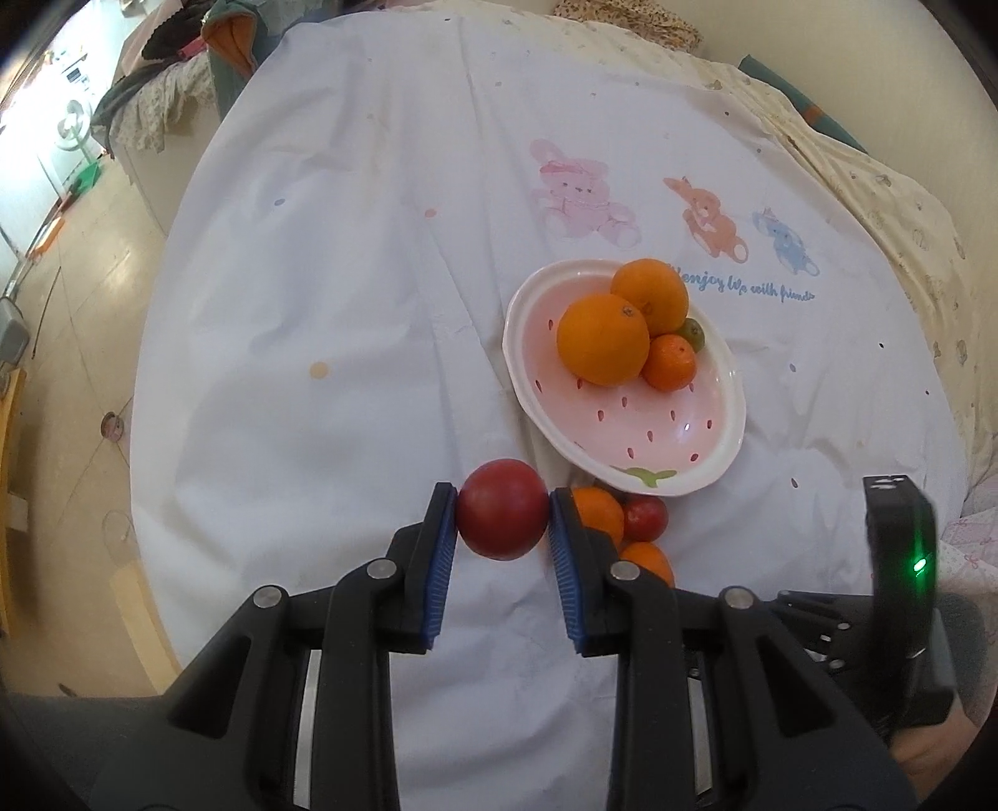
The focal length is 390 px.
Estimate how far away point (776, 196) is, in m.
0.46
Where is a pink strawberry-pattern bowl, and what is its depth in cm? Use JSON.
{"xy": [639, 437], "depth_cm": 25.7}
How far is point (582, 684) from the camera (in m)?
0.17
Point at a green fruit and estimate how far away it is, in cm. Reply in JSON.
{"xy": [691, 330], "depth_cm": 27.1}
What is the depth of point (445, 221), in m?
0.28
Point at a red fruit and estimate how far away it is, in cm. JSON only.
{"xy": [504, 508], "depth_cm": 10.5}
